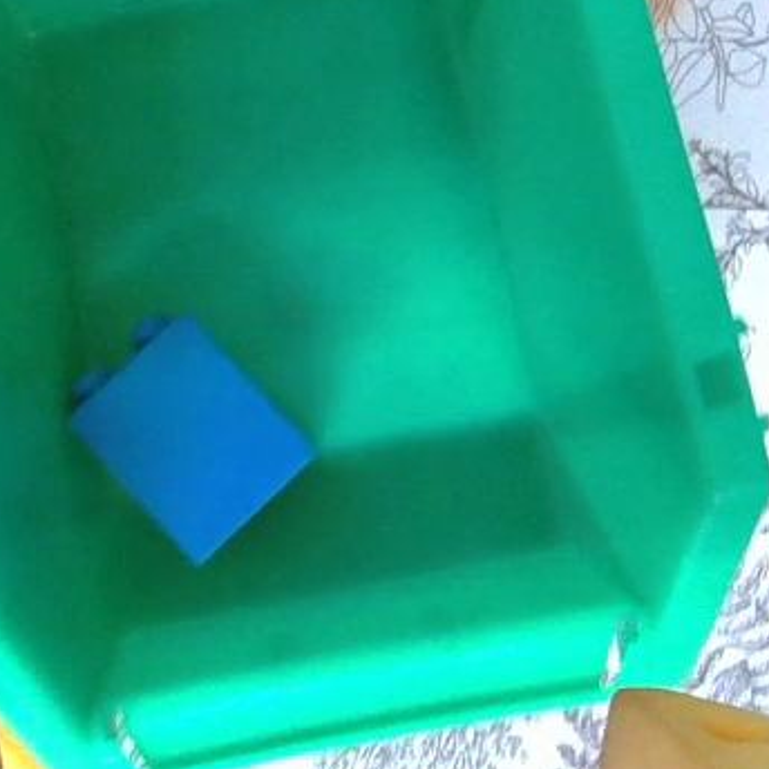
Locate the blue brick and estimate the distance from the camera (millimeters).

[191, 437], 169 millimetres

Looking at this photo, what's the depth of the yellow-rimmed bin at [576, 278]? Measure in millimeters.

I'd need a view that shows the yellow-rimmed bin, and this one doesn't.

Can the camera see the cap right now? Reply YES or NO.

NO

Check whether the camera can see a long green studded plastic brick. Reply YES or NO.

NO

